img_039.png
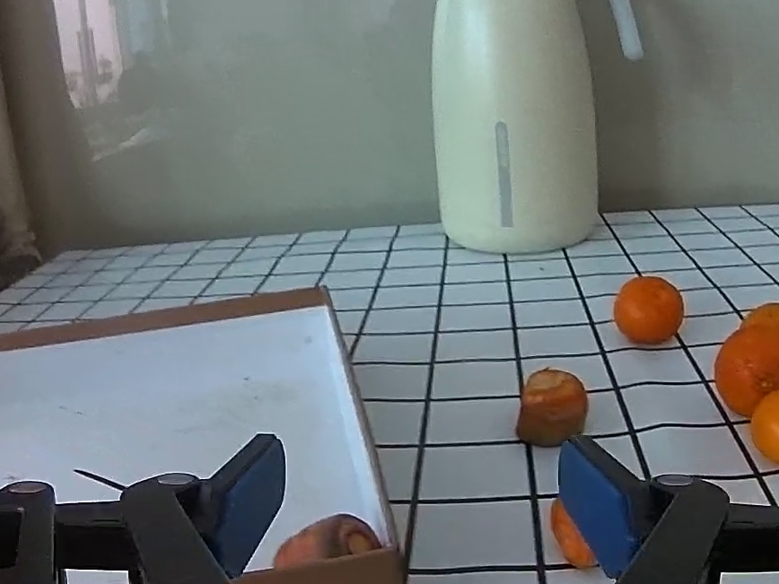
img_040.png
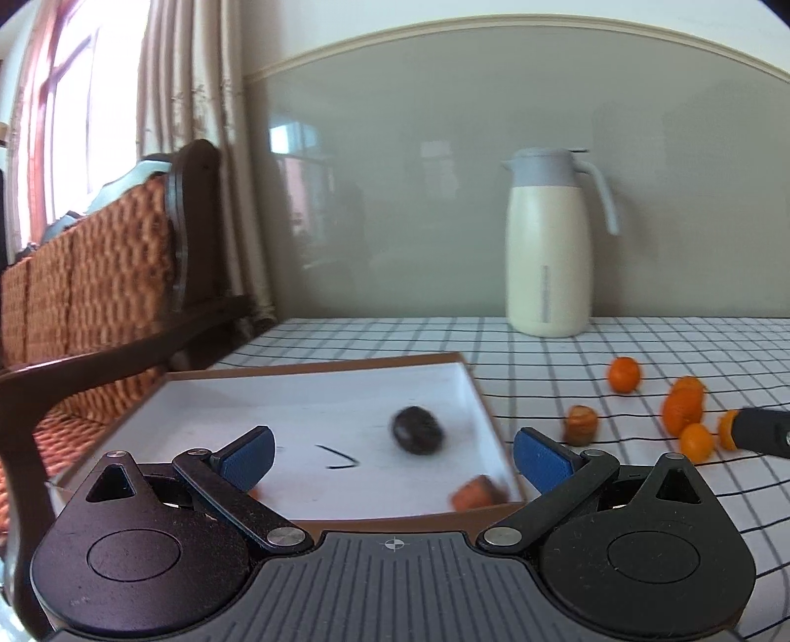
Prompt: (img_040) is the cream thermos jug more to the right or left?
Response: Right

